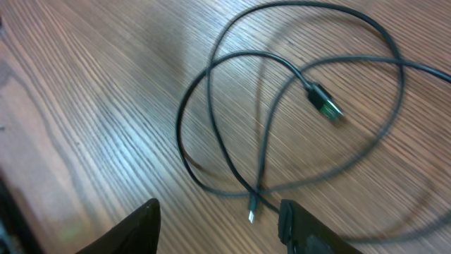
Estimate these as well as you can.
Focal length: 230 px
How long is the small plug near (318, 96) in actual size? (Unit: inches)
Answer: Approx. 1.3 in
